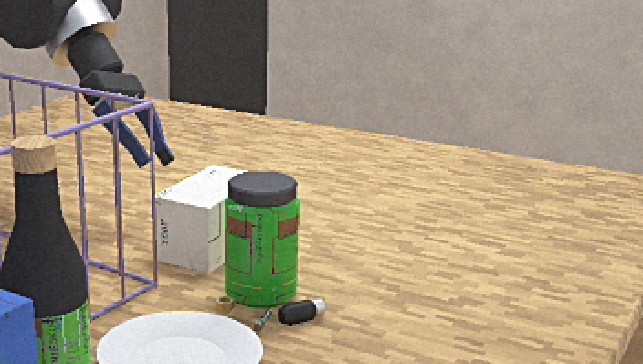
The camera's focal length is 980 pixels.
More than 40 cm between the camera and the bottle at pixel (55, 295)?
yes
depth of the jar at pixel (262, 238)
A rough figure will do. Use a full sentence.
The jar at pixel (262, 238) is at a depth of 91 cm.
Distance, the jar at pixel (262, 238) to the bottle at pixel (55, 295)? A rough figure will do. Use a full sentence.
In the real scene, the jar at pixel (262, 238) and the bottle at pixel (55, 295) are separated by 29 cm, point to point.
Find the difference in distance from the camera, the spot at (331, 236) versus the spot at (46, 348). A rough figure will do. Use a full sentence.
Taking the spot at (46, 348) as the reference, the spot at (331, 236) is farther away by 45 cm.
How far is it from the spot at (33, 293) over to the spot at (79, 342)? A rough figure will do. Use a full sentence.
A string stretched from the spot at (33, 293) to the spot at (79, 342) would measure 5 cm.
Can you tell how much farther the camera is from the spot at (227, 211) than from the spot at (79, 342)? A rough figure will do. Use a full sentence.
From the viewpoint, the spot at (227, 211) is farther than the spot at (79, 342) by approximately 24 cm.
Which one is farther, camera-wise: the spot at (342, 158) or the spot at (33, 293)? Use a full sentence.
From the camera's viewpoint, the farther of the spot at (342, 158) and the spot at (33, 293) is the spot at (342, 158).
